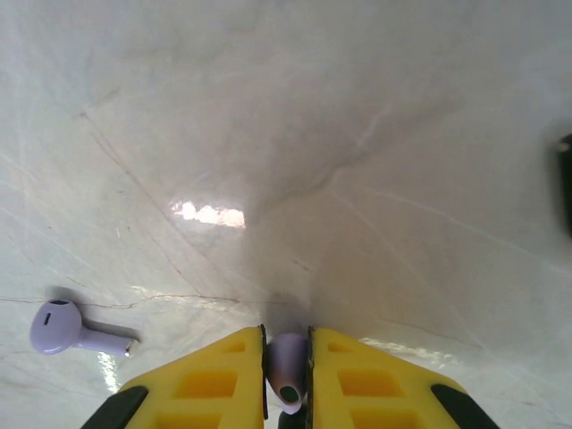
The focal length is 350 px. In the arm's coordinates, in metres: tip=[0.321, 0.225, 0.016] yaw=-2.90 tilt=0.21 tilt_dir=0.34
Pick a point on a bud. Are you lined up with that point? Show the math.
Bud: at (287, 365)
Spot straight below the gripper: (287, 348)
Error right in the picture ≈ 0.002 m
Error up in the picture ≈ 0.005 m, after correcting for the viewing angle (in raw pixels, the point is below the landing spot)
Picture right, in the arm's axes = (cos(yaw), sin(yaw)) = (cos(-2.90), sin(-2.90)) = (-0.971, -0.239)
Picture up, in the arm's axes = (-sin(yaw), cos(yaw)) = (0.239, -0.971)
Move = error right × picture right + error up × picture up = 0.002 × (-0.971, -0.239) + 0.005 × (0.239, -0.971) = (-0.001, -0.005) m
Goal = tip + move = (0.321, 0.225) + (-0.001, -0.005) = (0.320, 0.220) m
Length of the move = √((-0.001)² + (-0.005)²) = 0.005 m
Lined up (within 0.02 m)? 0.005 < 0.02, so yes
